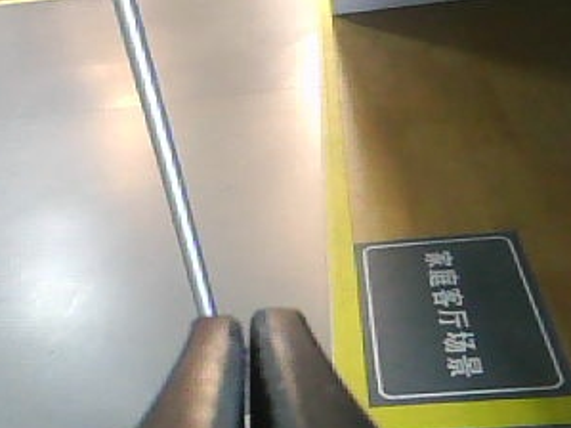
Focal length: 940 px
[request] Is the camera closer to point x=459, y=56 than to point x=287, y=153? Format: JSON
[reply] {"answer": false}
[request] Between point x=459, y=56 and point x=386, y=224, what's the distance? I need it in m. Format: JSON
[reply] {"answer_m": 0.84}
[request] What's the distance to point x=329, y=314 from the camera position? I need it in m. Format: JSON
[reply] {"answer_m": 1.65}
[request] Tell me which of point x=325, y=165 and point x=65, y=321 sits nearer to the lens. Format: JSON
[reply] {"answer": "point x=65, y=321"}
